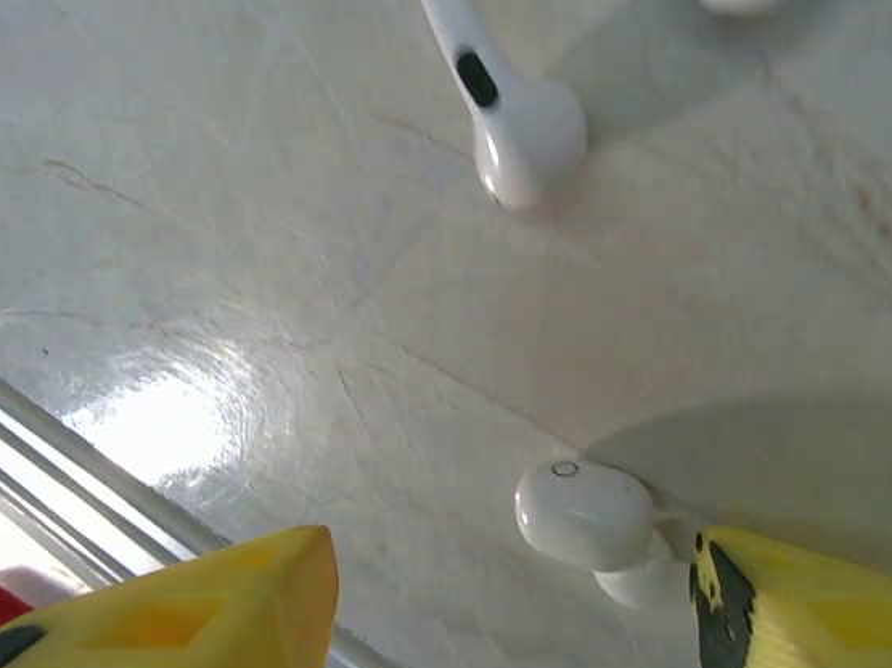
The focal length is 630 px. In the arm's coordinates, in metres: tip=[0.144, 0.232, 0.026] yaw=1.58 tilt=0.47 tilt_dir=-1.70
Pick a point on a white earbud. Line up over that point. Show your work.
White earbud: pixel (585, 516)
Going straight down, the gripper lands at: (536, 526)
Offset right in the picture ≈ 0.008 m
Offset up in the picture ≈ 0.004 m
Picture right, in the arm's axes = (cos(yaw), sin(yaw)) = (cos(1.58), sin(1.58)) = (-0.009, 1.000)
Picture up, in the arm's axes = (-sin(yaw), cos(yaw)) = (-1.000, -0.009)
Move = offset right × picture right + offset up × picture up = 0.008 × (-0.009, 1.000) + 0.004 × (-1.000, -0.009) = (-0.004, 0.008) m
New position = tip + move = (0.144, 0.232) + (-0.004, 0.008) = (0.140, 0.240) m
Length of the move = √((-0.004)² + 0.008²) = 0.009 m
Lined up before the move (within 0.02 m)? 0.009 < 0.02, so yes
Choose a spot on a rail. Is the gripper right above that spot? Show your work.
Rail: pixel (94, 480)
Going straight down, the gripper lands at: (536, 526)
Offset right in the picture ≈ -0.163 m
Offset up in the picture ≈ -0.055 m (as if seen from straight overhead; perspective puts the point's pixel above the landing spot)
Picture right, in the arm's axes = (cos(yaw), sin(yaw)) = (cos(1.58), sin(1.58)) = (-0.009, 1.000)
Picture up, in the arm's axes = (-sin(yaw), cos(yaw)) = (-1.000, -0.009)
Move = offset right × picture right + offset up × picture up = -0.163 × (-0.009, 1.000) + (-0.055) × (-1.000, -0.009) = (0.056, -0.163) m
New position = tip + move = (0.144, 0.232) + (0.056, -0.163) = (0.200, 0.069) m
Length of the move = √(0.056² + (-0.163)²) = 0.172 m
Lined up (within 0.02 m)? 0.172 ≥ 0.02, so no
